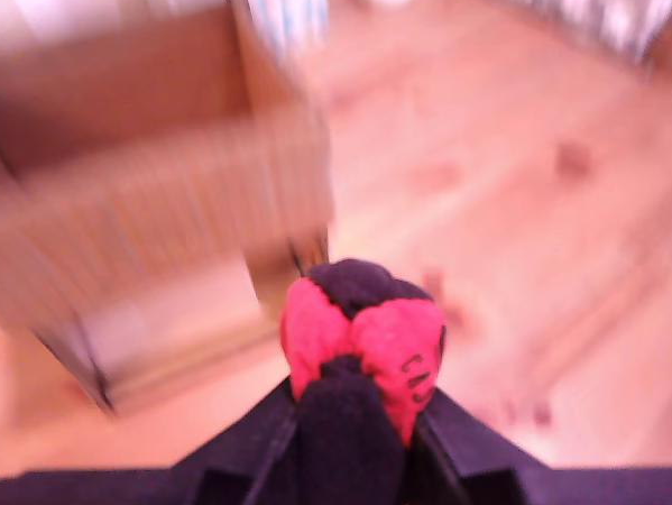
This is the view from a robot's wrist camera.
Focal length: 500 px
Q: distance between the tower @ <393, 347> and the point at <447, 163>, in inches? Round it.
17in

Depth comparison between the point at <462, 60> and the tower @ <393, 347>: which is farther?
the point at <462, 60>

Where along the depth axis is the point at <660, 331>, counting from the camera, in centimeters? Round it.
36cm

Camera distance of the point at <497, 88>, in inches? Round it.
23in

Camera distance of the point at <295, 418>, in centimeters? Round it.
9cm

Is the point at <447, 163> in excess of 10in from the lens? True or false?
true

